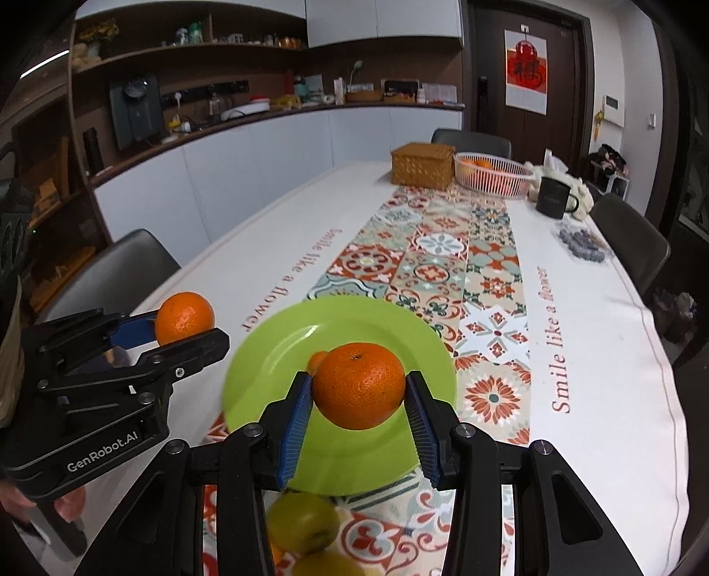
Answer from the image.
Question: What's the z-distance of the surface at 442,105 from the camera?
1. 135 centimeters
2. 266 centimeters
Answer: 1

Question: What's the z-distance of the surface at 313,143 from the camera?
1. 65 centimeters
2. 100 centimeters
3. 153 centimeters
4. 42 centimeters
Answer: 3

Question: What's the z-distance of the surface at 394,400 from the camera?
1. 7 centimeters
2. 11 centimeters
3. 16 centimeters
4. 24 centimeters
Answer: 2

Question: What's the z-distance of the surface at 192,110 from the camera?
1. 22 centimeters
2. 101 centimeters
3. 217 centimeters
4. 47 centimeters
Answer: 2

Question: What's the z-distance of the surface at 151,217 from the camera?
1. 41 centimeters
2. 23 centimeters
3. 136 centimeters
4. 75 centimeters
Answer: 4

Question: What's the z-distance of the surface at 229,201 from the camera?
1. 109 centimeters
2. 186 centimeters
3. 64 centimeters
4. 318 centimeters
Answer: 1

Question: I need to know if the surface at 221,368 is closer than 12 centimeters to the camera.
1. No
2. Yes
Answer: 1

